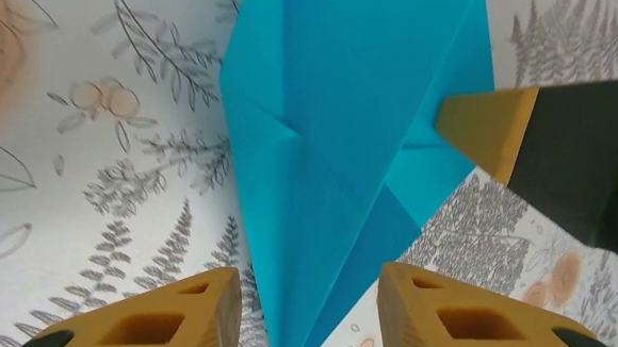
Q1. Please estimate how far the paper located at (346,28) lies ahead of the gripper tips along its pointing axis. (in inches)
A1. 2.5 inches.

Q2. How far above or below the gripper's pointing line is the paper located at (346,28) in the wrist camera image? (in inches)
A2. Up 1.7 inches.

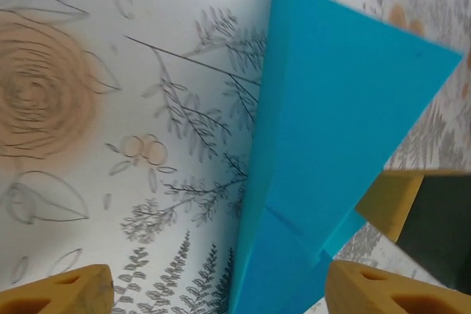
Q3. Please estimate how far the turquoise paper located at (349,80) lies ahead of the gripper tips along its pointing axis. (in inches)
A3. 2.0 inches.

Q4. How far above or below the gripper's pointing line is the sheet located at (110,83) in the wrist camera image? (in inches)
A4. Up 2.0 inches.

